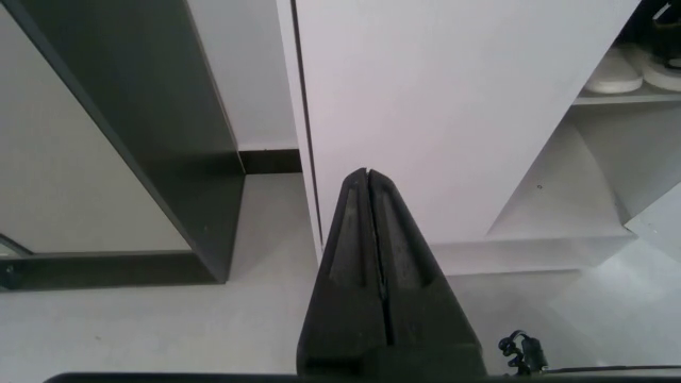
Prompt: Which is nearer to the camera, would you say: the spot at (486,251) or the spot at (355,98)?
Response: spot at (355,98)

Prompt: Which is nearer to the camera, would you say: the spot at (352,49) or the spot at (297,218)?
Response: spot at (352,49)

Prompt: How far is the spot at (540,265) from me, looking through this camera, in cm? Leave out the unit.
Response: 64.8

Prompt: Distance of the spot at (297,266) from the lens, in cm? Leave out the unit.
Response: 68.5

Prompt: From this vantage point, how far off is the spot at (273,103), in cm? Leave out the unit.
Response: 67.9

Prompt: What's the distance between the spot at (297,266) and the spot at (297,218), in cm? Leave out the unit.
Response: 11.1

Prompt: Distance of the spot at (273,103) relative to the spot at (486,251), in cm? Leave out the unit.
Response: 49.1

